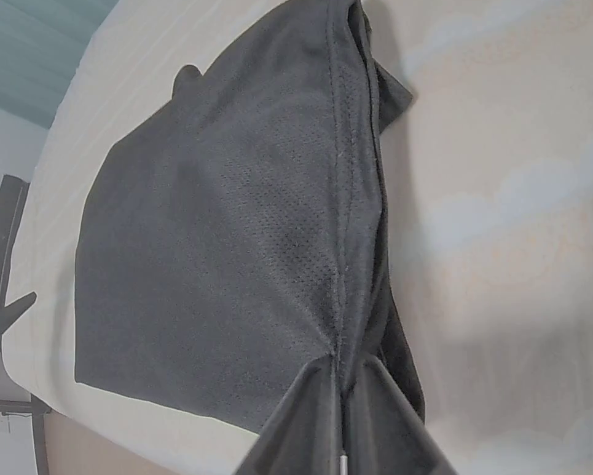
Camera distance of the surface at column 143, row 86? Roughly 35.1 cm.
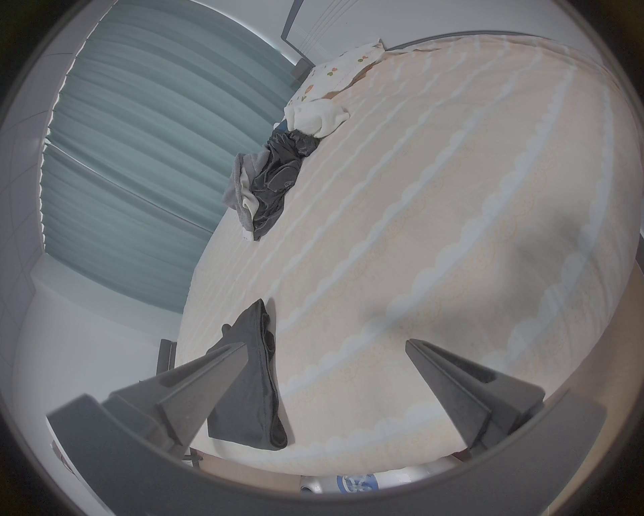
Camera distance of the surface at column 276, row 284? Roughly 28.0 cm.
